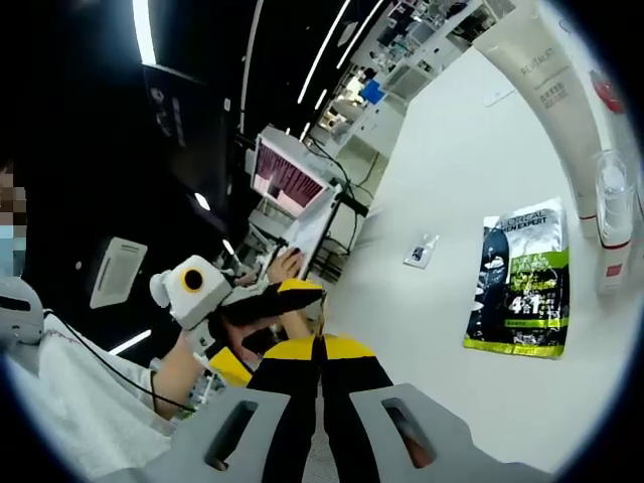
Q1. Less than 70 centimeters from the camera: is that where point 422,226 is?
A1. Yep

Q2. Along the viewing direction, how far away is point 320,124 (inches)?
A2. 203.6

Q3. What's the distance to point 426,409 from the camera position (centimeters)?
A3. 4.4

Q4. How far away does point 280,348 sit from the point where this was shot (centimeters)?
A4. 9.0

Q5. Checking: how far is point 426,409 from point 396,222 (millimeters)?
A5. 439

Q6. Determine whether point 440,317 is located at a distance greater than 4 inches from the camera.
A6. Yep

